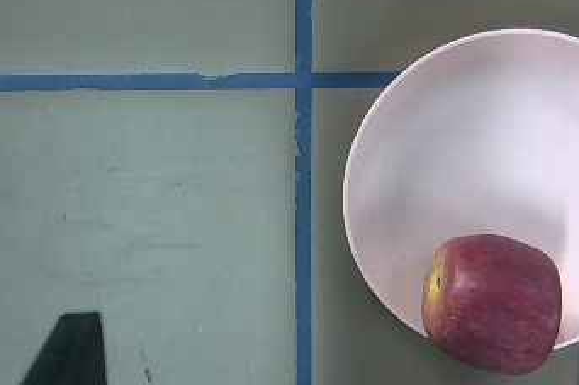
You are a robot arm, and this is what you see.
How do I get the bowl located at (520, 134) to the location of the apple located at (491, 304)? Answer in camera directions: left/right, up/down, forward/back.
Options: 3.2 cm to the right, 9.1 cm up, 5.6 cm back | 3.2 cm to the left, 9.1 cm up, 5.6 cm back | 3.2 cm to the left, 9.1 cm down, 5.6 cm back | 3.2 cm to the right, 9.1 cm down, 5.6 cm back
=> 3.2 cm to the left, 9.1 cm down, 5.6 cm back
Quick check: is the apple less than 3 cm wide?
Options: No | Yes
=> No
